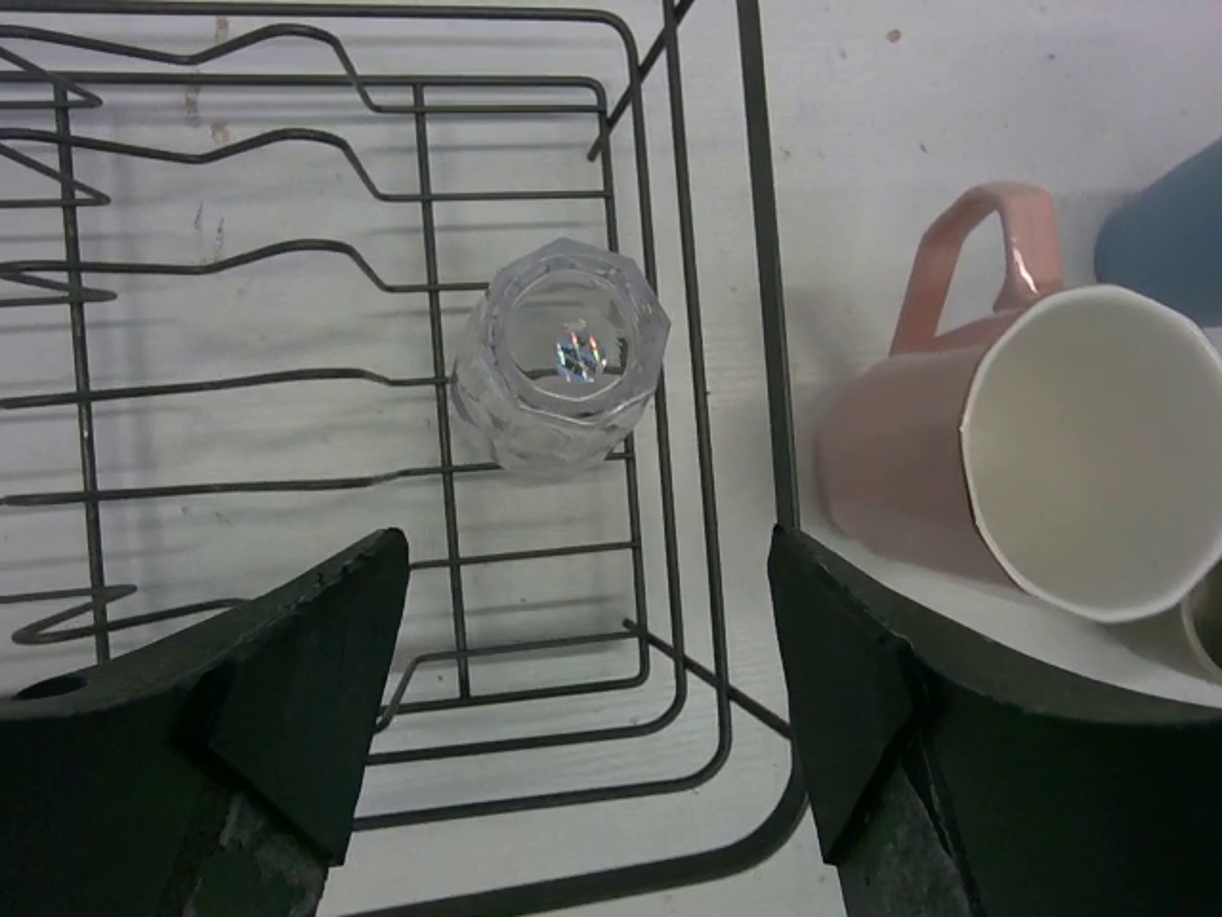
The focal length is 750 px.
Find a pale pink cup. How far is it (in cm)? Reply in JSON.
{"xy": [1033, 447], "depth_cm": 23.1}
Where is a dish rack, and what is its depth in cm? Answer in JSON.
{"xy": [90, 75], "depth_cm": 25.2}
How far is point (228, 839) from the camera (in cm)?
8.3
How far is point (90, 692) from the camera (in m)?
0.077
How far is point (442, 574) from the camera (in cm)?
26.5
